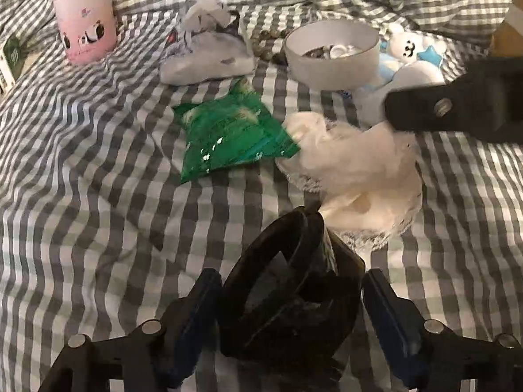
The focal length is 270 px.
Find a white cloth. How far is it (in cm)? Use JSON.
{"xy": [366, 175], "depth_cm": 13.5}
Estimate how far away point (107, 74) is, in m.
0.219
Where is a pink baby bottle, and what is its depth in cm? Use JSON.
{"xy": [88, 27], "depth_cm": 20.9}
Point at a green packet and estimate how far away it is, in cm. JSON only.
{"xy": [233, 129], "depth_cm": 14.6}
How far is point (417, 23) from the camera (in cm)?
31.8
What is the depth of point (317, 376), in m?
0.098
